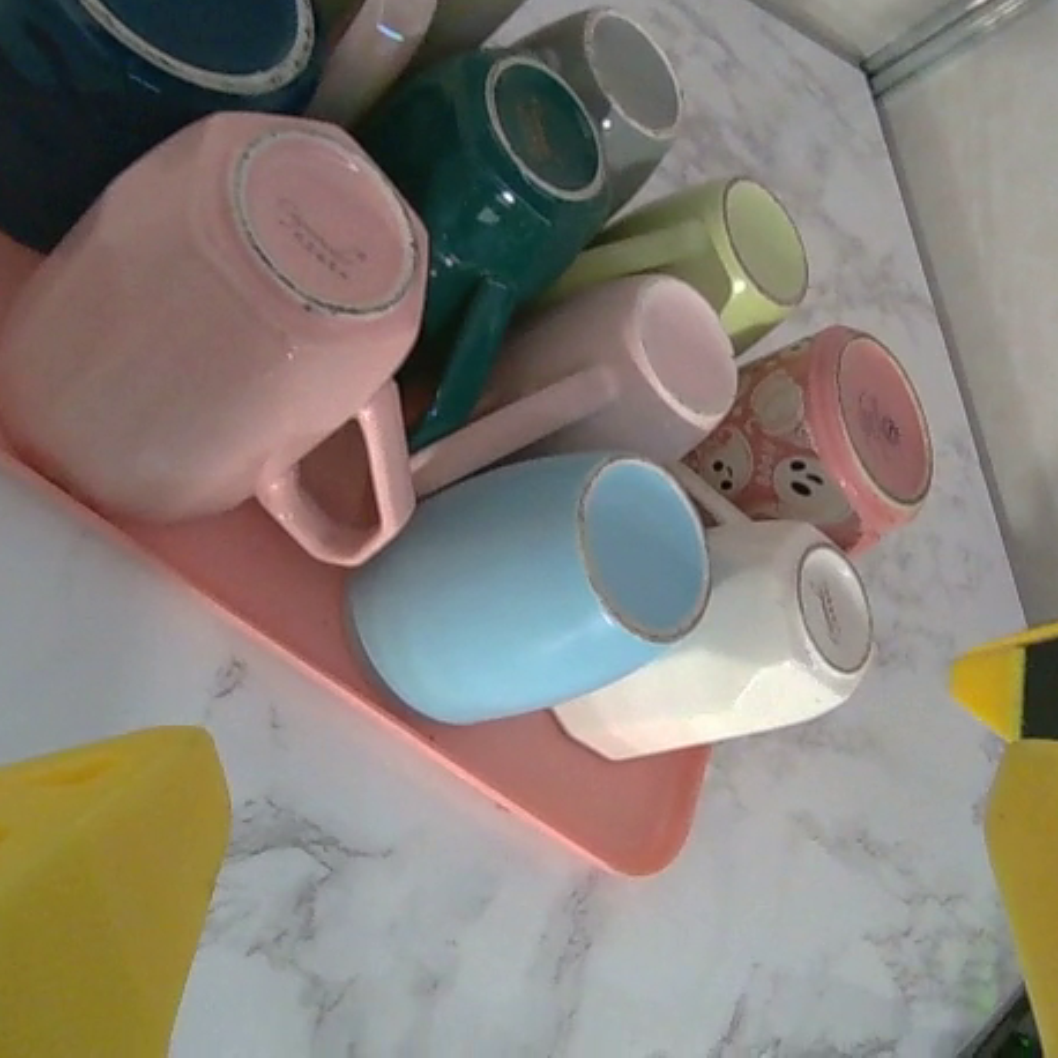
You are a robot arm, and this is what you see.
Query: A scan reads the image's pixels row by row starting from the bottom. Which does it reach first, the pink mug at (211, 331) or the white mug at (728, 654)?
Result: the white mug
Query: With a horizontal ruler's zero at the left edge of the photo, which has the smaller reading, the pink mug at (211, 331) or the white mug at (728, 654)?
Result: the pink mug
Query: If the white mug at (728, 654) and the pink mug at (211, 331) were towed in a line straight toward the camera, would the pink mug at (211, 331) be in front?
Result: yes
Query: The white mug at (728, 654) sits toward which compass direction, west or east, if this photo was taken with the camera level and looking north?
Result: east
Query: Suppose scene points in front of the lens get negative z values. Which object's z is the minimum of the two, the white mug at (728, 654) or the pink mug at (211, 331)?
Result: the white mug
